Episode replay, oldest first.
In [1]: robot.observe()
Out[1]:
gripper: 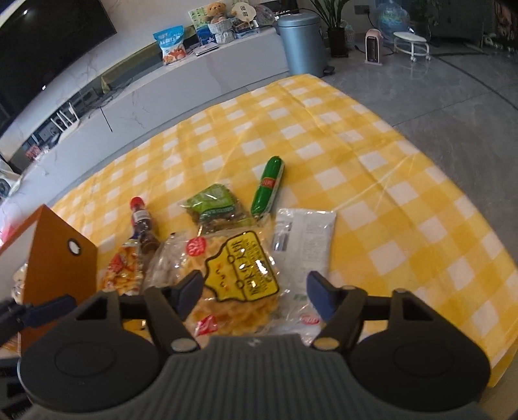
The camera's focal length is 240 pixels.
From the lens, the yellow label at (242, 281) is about 0.181 metres away.
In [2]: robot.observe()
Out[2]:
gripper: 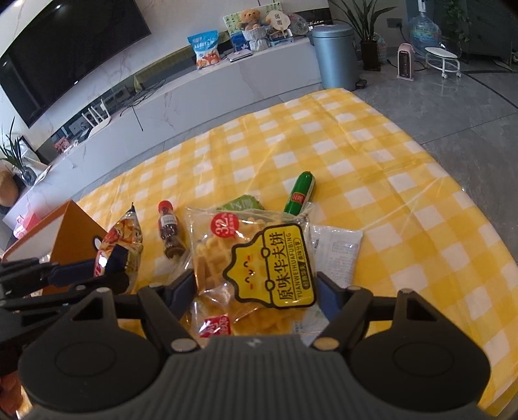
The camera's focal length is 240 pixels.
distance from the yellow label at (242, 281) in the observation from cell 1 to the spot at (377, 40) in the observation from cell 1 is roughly 1.671 metres
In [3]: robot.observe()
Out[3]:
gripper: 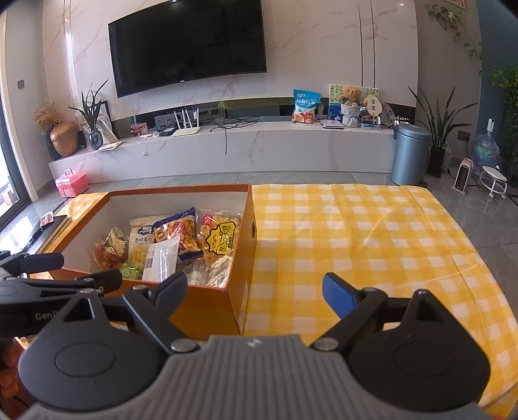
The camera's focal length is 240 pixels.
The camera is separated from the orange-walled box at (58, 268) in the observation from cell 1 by 0.222 metres.
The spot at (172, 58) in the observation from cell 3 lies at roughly 1.404 metres from the camera.
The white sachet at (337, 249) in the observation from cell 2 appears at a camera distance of 0.232 metres.
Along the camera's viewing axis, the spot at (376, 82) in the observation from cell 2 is 1.236 metres out.
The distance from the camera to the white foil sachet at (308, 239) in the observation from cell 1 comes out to 0.232 metres.
